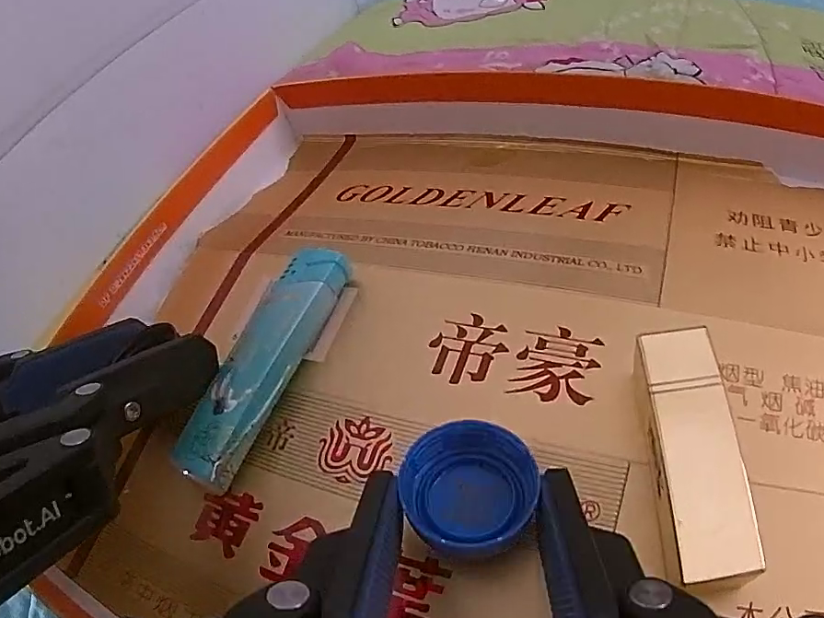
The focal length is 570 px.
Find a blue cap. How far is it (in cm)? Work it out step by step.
Pixel: (465, 480)
Opposite edges: (468, 420), (468, 558)
Apparent size = 558 − 420 = 138 px
Actual size ≈ 3.0 cm
Distance = focal length × actual size ÷ apparent size = 570 × 3.0 ÷ 138 = 12.4 cm
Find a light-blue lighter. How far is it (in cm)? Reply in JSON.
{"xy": [295, 306], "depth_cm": 16.5}
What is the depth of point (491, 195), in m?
0.205
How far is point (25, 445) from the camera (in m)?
0.089
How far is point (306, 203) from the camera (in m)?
0.224
